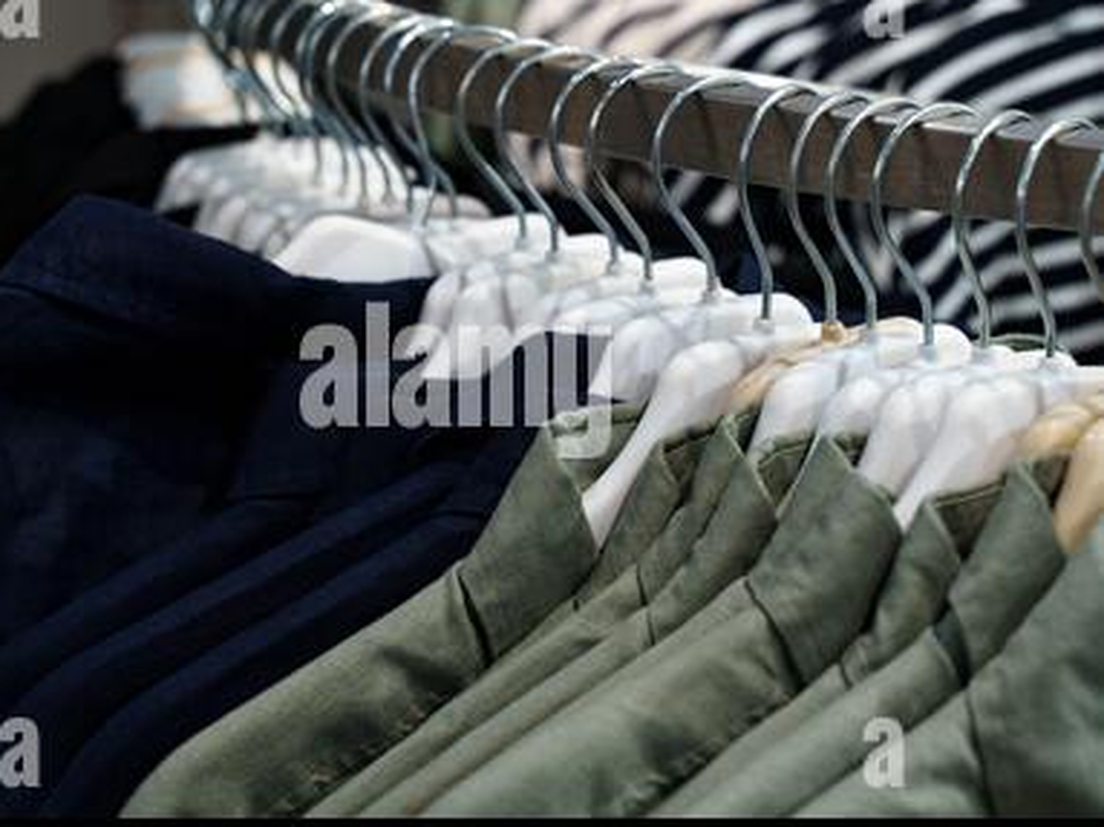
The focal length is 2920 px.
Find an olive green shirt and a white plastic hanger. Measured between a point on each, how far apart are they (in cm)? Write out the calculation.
Olive green shirt: pixel (419, 644), depth ≈ 112.0 cm
White plastic hanger: pixel (704, 361), depth ≈ 117.3 cm
Gap across the image ≈ 15.8 cm
Depth gap = 117.3 - 112.0 = 5.3 cm
Total distance = √(gap across the image² + depth gap²) = √(15.8² + 5.3²) = 16.7 cm
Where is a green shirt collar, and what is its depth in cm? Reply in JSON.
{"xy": [825, 560], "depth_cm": 106.8}
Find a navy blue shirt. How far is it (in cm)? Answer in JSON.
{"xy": [263, 615], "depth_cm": 116.1}
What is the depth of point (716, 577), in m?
1.10
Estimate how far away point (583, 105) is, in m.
1.27
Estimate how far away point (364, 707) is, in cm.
110.7
